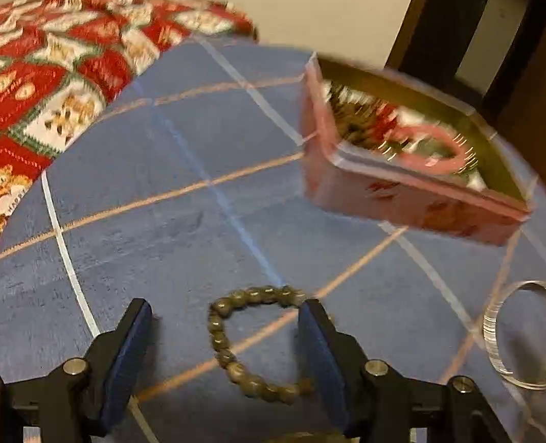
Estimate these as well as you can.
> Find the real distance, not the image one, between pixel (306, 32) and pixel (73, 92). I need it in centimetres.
126.1 centimetres.
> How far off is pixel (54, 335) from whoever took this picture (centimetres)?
10.0 centimetres.
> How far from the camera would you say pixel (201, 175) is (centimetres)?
18.2 centimetres.
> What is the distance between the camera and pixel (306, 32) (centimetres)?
119.8 centimetres.
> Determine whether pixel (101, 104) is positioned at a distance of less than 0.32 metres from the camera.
Yes.
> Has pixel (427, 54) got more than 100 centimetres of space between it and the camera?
Yes.
